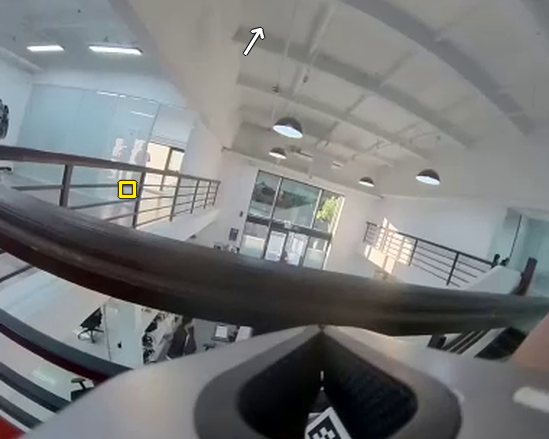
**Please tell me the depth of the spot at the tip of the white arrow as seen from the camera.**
Roughly 3.01 meters.

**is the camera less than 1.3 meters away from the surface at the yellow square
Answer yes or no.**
No

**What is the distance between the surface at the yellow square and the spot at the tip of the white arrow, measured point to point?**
It's about 3.13 meters.

